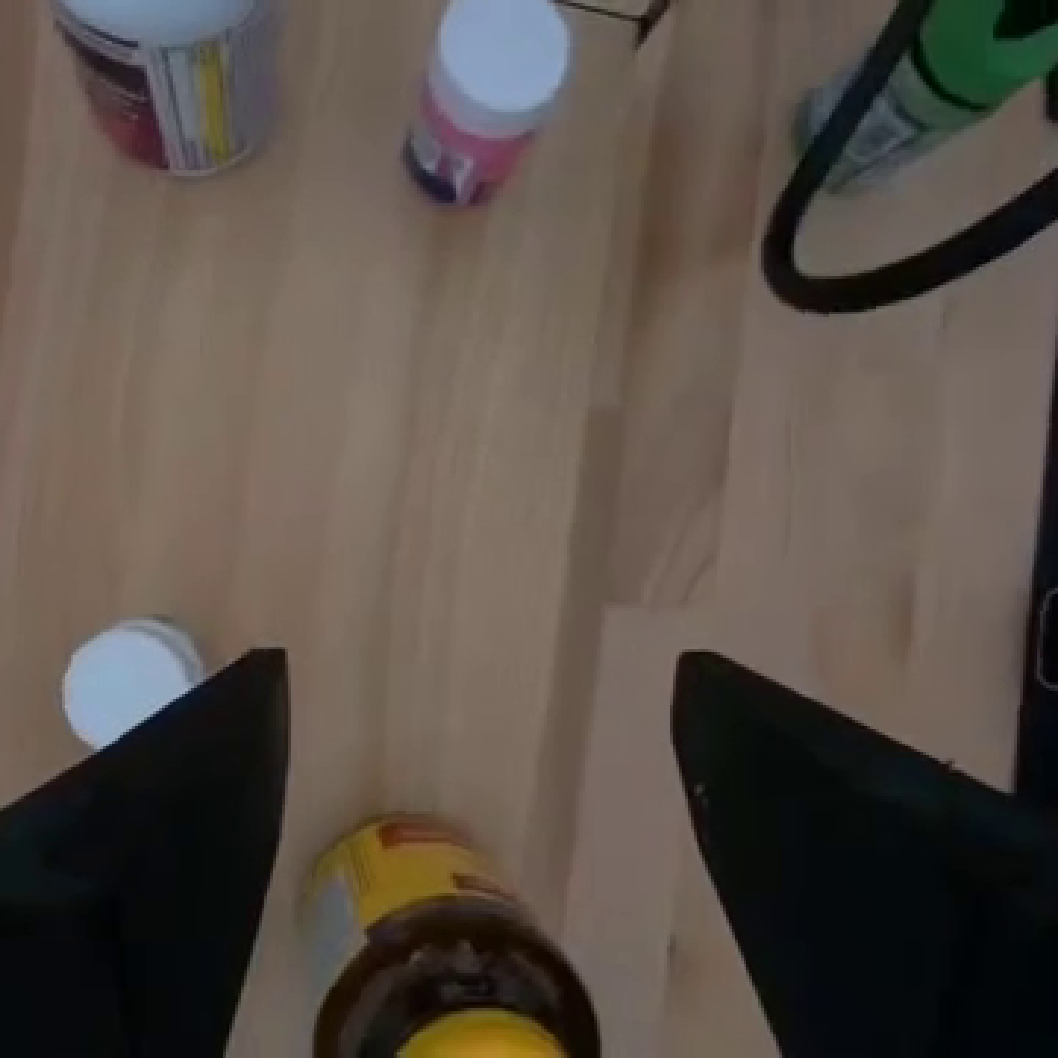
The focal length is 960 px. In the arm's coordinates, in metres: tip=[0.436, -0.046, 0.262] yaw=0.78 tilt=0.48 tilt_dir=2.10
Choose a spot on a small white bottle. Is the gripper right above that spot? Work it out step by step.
Small white bottle: pixel (501, 57)
Going straight down, the gripper lands at: (359, 670)
Error right in the picture ≈ 0.032 m
Error up in the picture ≈ 0.172 m
Picture right, in the arm's axes = (cos(yaw), sin(yaw)) = (cos(0.78), sin(0.78)) = (0.711, 0.703)
Picture up, in the arm's axes = (-sin(yaw), cos(yaw)) = (-0.703, 0.711)
Move = error right × picture right + error up × picture up = 0.032 × (0.711, 0.703) + 0.172 × (-0.703, 0.711) = (-0.098, 0.145) m
New position = tip + move = (0.436, -0.046) + (-0.098, 0.145) = (0.338, 0.099) m
Distance to move = √((-0.098)² + 0.145²) = 0.175 m
Lined up (within 0.02 m)? 0.175 ≥ 0.02, so no
